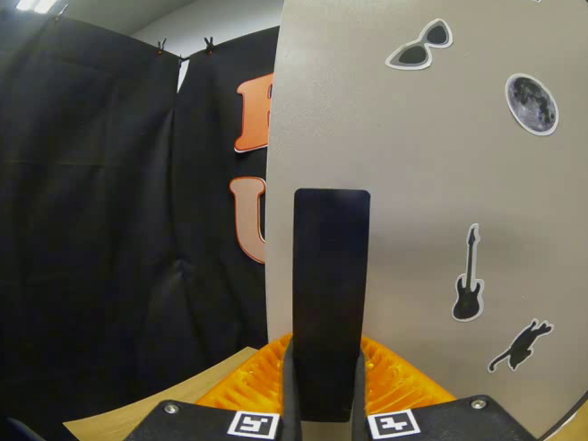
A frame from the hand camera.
Question: For this image, determine the depth of the cabinet door seen at column 463, row 174. [cm] Use a full sentence.
Answer: The distance from the camera to the cabinet door seen at column 463, row 174 is 14.4 centimetres.

Question: How long would a straight line from the surface at column 161, row 281 to the cabinet door seen at column 463, row 174 be? [cm] Use a full sentence.
Answer: The distance from the surface at column 161, row 281 to the cabinet door seen at column 463, row 174 is 98.5 centimetres.

Question: Next: the surface at column 161, row 281 or the surface at column 303, row 356, which is closer to the camera? Use a full sentence.
Answer: Of the surface at column 161, row 281 and the surface at column 303, row 356, nearest the camera position is the surface at column 303, row 356.

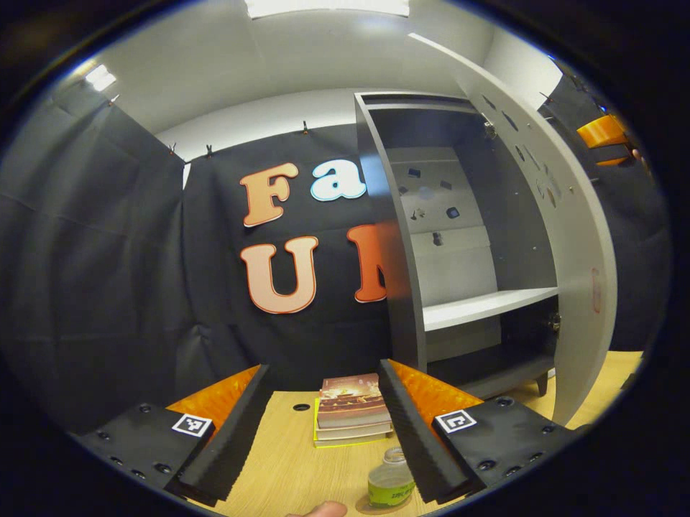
Question: For this image, determine the depth of the cabinet seen at column 438, row 236. [cm] Use a full sentence.
Answer: The distance from the camera to the cabinet seen at column 438, row 236 is 67.0 centimetres.

Question: How long would a straight line from the surface at column 465, row 117 to the cabinet seen at column 438, row 236 be? [cm] Use a full sentence.
Answer: The distance from the surface at column 465, row 117 to the cabinet seen at column 438, row 236 is 45.5 centimetres.

Question: Next: the surface at column 324, row 383 or the surface at column 444, row 156, which is closer to the camera? Use a full sentence.
Answer: Of the surface at column 324, row 383 and the surface at column 444, row 156, nearest the camera position is the surface at column 324, row 383.

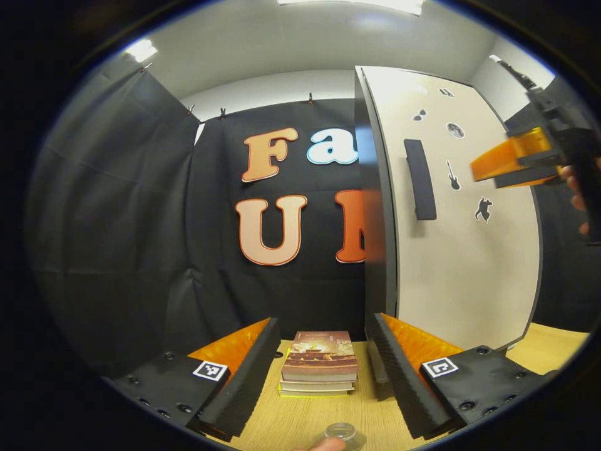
Question: For this image, determine the depth of the dark vertical handle seen at column 419, row 178. [cm] Use a full sentence.
Answer: The distance from the camera to the dark vertical handle seen at column 419, row 178 is 27.1 centimetres.

Question: How long would a straight line from the dark vertical handle seen at column 419, row 178 to the surface at column 351, row 352 be? [cm] Use a full sentence.
Answer: The distance from the dark vertical handle seen at column 419, row 178 to the surface at column 351, row 352 is 48.8 centimetres.

Question: Next: the surface at column 258, row 142 or the surface at column 444, row 351, which is closer to the camera? Use a full sentence.
Answer: Of the surface at column 258, row 142 and the surface at column 444, row 351, nearest the camera position is the surface at column 444, row 351.

